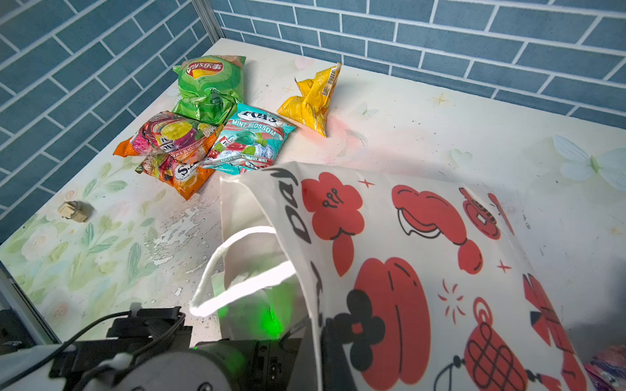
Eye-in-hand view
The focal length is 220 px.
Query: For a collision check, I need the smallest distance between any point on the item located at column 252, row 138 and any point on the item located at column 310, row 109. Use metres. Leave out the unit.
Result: 0.012
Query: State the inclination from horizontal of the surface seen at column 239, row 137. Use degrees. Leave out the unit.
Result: 8
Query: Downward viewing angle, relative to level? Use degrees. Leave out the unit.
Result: 59
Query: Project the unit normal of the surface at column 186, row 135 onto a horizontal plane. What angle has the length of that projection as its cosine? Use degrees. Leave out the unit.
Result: 53
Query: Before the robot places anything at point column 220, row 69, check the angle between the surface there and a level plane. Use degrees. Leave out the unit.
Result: 22
